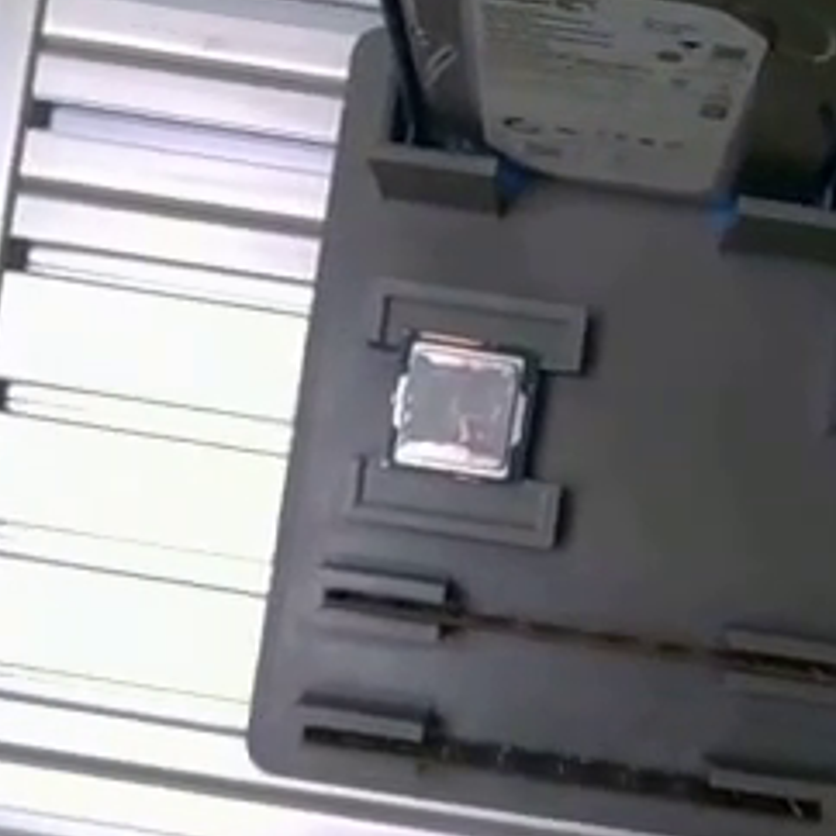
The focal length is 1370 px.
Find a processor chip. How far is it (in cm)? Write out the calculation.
Pixel: (461, 395)
Opposite edges: (451, 475), (470, 342)
Size in the image = √((470 − 451)² + (475 − 342)²) = 134 px
Real size ≈ 3.5 cm
Distance from the camera = focal length × real size / size in the image = 1370 × 3.5 / 134 = 35.8 cm
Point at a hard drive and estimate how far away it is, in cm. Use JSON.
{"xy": [651, 1], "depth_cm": 25.2}
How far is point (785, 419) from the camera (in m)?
0.37
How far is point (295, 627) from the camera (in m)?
0.37
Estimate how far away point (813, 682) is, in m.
0.35
